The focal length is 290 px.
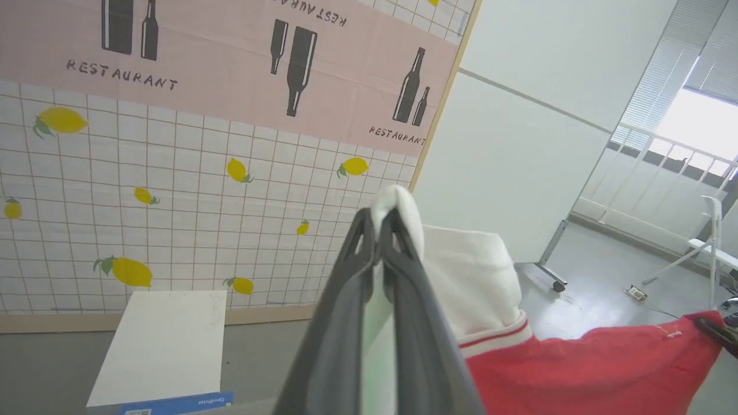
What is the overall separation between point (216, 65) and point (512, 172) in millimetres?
1153

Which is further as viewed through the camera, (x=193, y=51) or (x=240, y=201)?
(x=240, y=201)

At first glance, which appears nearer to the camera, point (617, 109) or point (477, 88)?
point (477, 88)

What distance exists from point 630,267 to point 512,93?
224.1cm

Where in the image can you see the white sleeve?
(467,277)

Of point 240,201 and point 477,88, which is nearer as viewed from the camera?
point 240,201

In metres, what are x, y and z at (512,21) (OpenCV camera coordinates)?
(0.471, -0.609, 0.893)

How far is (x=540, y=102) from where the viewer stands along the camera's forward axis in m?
1.10

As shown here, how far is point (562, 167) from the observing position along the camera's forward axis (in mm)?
1336

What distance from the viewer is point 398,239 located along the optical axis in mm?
91

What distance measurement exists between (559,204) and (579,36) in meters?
0.79

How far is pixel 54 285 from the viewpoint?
62.1 cm

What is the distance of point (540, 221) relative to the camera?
1.47 metres

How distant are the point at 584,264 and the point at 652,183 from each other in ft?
5.57

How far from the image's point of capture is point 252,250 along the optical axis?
0.76 m

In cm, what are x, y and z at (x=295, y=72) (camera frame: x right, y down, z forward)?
(-15.6, -28.9, 59.2)

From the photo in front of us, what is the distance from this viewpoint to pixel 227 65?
0.54m

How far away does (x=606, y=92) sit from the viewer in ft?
4.03
